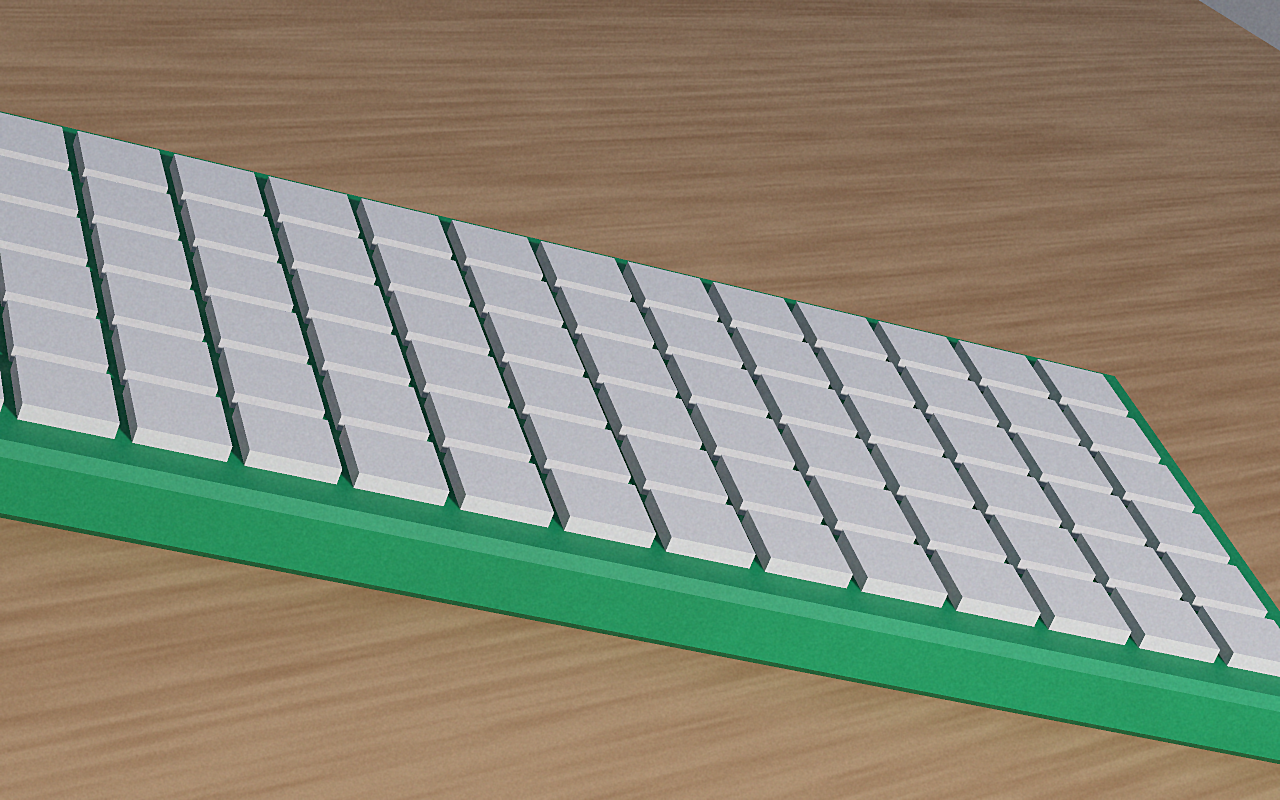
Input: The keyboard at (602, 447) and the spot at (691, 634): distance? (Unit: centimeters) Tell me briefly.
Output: Roughly 4.1 centimeters in a straight line.
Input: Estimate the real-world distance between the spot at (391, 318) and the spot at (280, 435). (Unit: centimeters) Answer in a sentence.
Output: They're about 6.8 centimeters apart.
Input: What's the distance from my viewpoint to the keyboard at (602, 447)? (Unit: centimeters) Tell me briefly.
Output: 60.0 centimeters.
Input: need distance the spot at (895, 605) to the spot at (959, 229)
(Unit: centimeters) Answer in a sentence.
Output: That's roughly 23.9 centimeters.
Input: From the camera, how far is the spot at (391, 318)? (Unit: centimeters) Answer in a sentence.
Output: I'd estimate 62.2 centimeters.
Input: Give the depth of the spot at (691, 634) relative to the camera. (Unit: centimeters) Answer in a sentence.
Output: It's about 57.8 centimeters away.
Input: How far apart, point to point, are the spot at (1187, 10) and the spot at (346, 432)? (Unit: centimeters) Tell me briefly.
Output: Estimated: 56.5 centimeters.
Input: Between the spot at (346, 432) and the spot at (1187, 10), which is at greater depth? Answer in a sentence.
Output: The spot at (1187, 10) is deeper.
